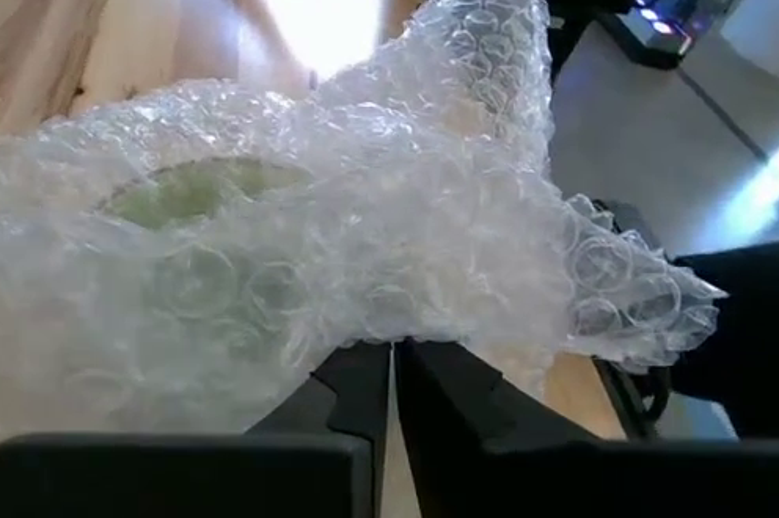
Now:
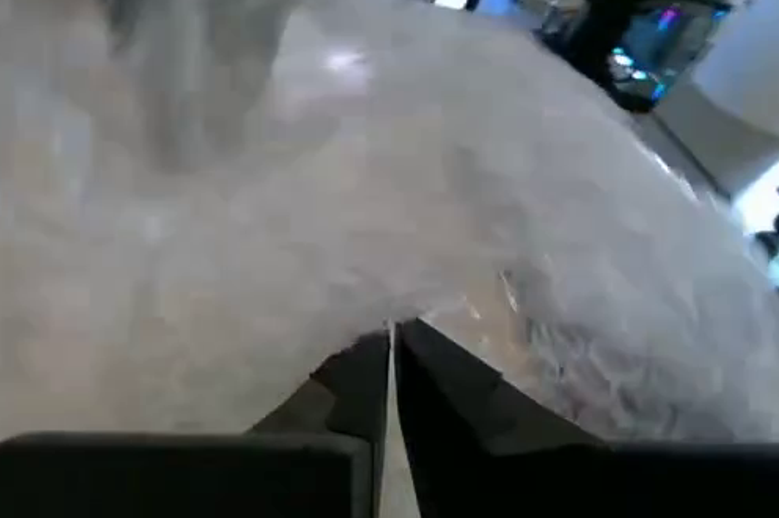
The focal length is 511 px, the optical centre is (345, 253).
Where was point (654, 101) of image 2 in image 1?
[682, 55]
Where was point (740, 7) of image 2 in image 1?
out of view
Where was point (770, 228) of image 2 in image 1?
out of view
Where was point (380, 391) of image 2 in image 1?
on the gripper
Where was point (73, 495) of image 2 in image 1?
on the gripper
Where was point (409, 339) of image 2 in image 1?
on the gripper
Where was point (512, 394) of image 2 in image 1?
on the gripper
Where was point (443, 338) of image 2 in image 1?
on the gripper
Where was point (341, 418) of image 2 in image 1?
on the gripper
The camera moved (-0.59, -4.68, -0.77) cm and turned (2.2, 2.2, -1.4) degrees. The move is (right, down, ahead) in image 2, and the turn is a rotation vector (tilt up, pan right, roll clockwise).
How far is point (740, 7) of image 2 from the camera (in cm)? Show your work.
In image 1: out of view, so can't triangulate
Depth ≈ 255.3 cm
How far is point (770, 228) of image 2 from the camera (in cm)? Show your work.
In image 1: out of view, so can't triangulate
Depth ≈ 203.9 cm
